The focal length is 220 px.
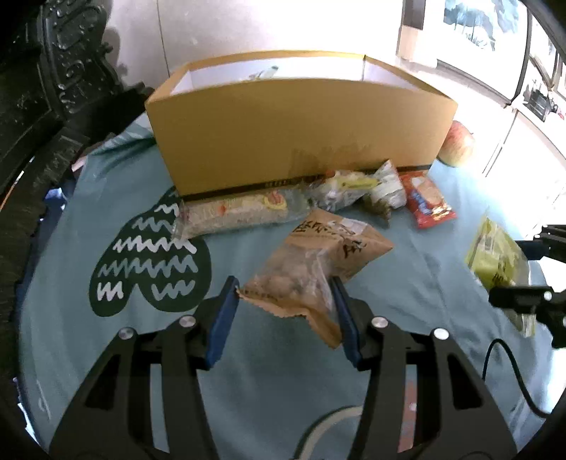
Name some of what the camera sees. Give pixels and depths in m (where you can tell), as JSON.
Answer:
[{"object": "white-green packet", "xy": [386, 188], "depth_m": 0.181}, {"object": "silvery packet", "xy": [336, 191], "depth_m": 0.186}, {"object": "red packet", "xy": [428, 202], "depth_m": 0.190}, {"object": "open cardboard box", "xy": [301, 131], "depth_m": 0.172}, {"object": "brown paper snack bag", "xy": [318, 258], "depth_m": 0.108}, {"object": "long clear packet", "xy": [234, 212]}]

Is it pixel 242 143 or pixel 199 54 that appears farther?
pixel 199 54

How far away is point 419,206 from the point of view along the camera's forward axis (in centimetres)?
19.4

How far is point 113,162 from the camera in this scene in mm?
259

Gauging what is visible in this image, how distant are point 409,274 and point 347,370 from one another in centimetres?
9.9

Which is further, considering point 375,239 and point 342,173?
point 342,173

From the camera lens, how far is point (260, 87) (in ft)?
0.440

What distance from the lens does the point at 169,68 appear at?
0.277 m

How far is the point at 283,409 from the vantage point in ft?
0.353

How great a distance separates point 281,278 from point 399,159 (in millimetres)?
206

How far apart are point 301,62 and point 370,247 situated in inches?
13.33

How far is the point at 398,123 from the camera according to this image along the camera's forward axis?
0.178 m

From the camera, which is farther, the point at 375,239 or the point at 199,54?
the point at 199,54

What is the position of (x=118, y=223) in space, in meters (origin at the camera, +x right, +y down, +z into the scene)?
(-0.193, -0.004, 0.202)

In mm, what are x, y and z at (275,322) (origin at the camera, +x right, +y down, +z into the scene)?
(-5, 70, 147)

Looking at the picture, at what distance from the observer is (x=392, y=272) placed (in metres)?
0.169

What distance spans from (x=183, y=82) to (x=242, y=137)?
17.4 centimetres

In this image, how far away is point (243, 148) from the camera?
0.175m
